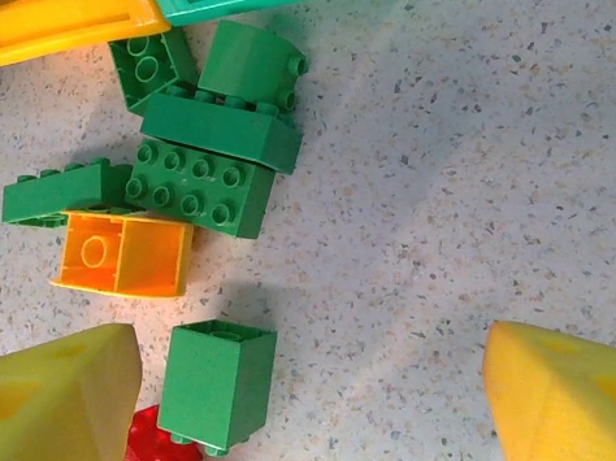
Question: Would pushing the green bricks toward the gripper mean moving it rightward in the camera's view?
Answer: yes

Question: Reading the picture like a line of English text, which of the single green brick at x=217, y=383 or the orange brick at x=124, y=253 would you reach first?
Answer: the orange brick

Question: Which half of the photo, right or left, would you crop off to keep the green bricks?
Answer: right

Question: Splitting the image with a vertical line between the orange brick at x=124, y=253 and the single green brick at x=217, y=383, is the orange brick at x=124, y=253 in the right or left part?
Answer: left

